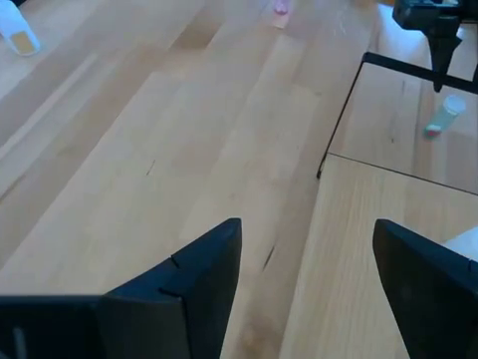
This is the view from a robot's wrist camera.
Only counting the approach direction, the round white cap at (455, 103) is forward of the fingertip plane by 12.4 inches.
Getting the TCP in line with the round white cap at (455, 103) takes 8.3 inches right and 0.5 inches up.
